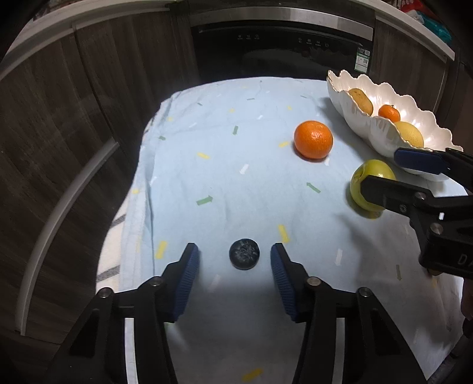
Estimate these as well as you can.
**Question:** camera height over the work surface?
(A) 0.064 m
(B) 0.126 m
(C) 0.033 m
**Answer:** B

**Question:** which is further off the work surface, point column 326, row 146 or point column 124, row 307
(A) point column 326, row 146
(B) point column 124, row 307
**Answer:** B

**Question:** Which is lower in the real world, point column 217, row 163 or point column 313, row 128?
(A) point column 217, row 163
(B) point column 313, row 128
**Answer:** A

